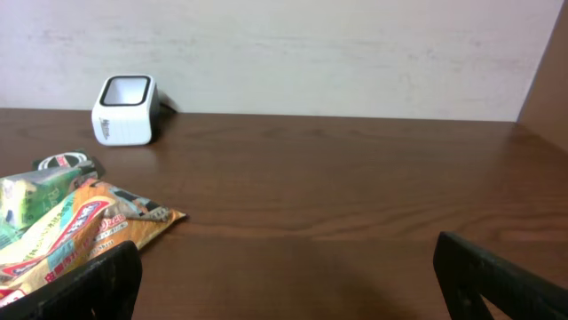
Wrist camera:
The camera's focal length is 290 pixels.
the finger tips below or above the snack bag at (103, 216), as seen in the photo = Below
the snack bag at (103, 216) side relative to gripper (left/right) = Left
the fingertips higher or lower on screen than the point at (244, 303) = Higher
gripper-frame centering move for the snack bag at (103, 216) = 0.175 m to the left / 0.096 m down
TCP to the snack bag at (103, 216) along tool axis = 0.158 m
